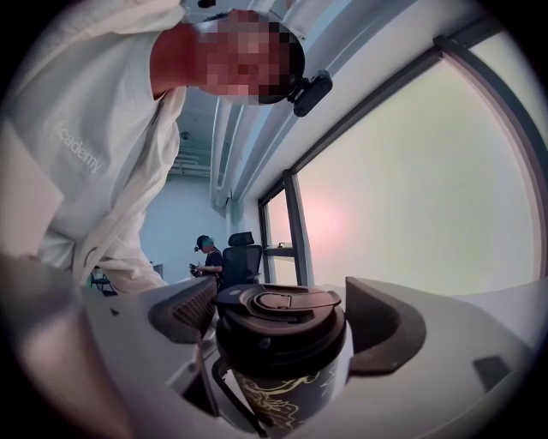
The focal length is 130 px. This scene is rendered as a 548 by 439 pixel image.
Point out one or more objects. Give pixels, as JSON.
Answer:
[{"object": "travel cup", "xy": [282, 390]}]

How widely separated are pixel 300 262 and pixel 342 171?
90.5 centimetres

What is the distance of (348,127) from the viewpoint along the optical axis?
2.603 feet

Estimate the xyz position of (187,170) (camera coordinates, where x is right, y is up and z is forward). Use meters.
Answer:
(-1.978, 1.061, 2.534)

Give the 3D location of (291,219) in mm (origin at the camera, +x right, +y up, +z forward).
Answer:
(175, -32, 1357)

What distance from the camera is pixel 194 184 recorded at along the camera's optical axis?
2752 mm

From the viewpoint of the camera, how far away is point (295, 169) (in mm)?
1371

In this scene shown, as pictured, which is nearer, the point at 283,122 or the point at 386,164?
the point at 386,164

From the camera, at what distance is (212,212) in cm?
279.5

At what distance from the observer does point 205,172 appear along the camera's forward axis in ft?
8.67

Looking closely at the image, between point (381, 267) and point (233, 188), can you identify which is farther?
point (233, 188)

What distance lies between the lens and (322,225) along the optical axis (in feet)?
3.61

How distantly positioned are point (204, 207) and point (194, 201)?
267mm

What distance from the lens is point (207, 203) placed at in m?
2.79

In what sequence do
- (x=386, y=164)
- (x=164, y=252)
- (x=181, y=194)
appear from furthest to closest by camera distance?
(x=181, y=194), (x=164, y=252), (x=386, y=164)

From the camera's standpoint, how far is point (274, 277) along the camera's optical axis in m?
1.88

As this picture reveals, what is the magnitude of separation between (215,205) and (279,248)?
194.4 cm

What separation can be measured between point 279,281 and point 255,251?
63.2cm
